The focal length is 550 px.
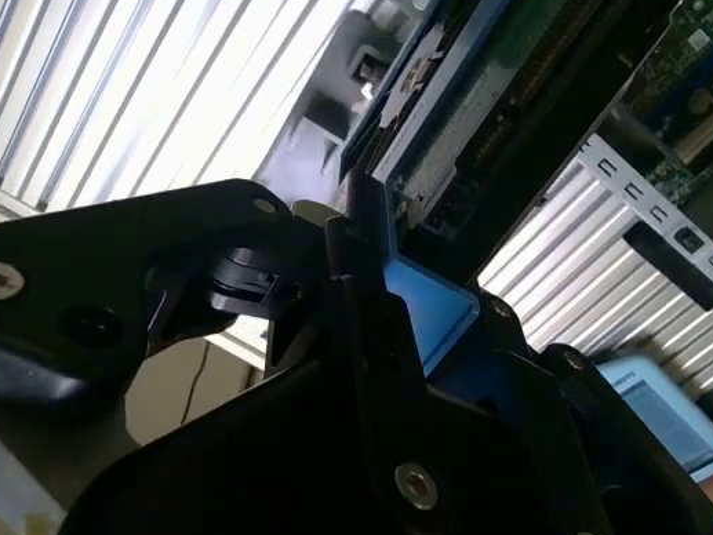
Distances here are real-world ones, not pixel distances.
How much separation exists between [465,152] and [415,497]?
0.09 m

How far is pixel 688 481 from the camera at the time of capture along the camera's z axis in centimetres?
9.2

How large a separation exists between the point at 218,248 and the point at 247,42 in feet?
1.21

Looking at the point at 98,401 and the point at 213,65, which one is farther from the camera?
the point at 213,65

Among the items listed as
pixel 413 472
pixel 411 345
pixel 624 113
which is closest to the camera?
pixel 413 472

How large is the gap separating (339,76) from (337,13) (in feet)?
0.15

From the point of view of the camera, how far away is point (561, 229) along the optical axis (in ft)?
1.61

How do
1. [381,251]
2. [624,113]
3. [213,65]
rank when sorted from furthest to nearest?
[213,65]
[624,113]
[381,251]

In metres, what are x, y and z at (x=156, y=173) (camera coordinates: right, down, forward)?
(-0.174, -0.083, 0.480)

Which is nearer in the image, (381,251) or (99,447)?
(99,447)

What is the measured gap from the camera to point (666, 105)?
0.41m

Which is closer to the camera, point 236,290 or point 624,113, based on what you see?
point 236,290

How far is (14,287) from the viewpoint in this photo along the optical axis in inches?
2.74

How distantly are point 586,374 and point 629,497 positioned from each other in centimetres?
2.6

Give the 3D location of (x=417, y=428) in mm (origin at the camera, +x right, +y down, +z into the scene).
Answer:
(8, 21, 72)

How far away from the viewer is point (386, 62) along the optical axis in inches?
15.05

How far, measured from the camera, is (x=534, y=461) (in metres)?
0.08

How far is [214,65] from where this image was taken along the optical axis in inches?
16.88

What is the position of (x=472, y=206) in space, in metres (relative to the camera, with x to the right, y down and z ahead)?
(0.029, -0.015, 0.133)

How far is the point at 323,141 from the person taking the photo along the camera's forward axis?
0.45 metres

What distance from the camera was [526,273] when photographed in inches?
20.33

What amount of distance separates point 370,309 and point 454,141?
0.07 meters

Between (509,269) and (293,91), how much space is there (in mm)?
256
